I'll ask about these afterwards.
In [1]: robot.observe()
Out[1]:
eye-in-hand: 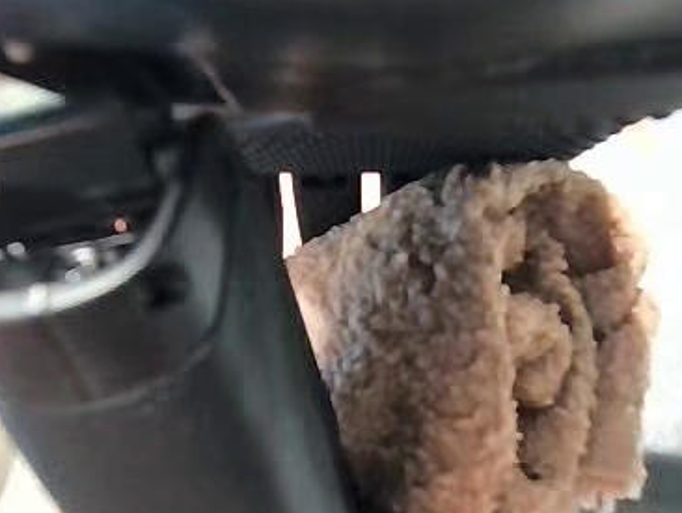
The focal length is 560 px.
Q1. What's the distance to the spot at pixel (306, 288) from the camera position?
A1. 9.5 centimeters

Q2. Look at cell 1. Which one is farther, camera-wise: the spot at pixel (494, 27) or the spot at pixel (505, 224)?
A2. the spot at pixel (505, 224)

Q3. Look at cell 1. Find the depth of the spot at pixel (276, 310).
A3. 6.0 centimeters

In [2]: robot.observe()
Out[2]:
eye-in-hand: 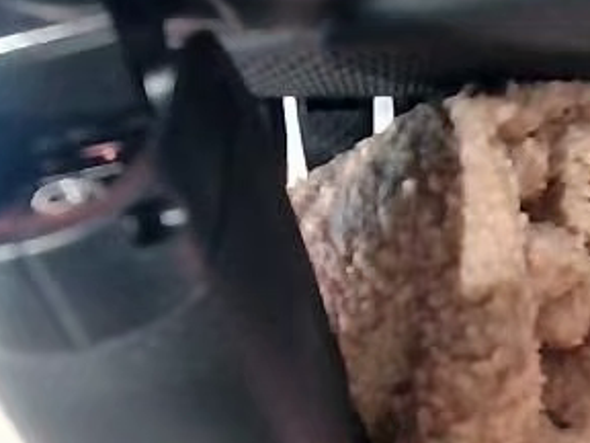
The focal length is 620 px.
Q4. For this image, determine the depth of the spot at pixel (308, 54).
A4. 6.9 centimeters

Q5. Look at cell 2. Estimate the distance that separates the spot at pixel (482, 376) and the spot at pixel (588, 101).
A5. 3.6 centimeters

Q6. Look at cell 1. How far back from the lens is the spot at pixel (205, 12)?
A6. 4.7 centimeters

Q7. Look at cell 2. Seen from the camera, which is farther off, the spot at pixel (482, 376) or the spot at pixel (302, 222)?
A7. the spot at pixel (302, 222)

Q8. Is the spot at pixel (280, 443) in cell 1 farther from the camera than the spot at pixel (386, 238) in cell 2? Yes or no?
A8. no

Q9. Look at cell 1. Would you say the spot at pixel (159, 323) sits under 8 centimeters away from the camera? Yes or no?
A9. yes

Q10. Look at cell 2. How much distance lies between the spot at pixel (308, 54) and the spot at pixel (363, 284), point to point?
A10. 3.2 centimeters

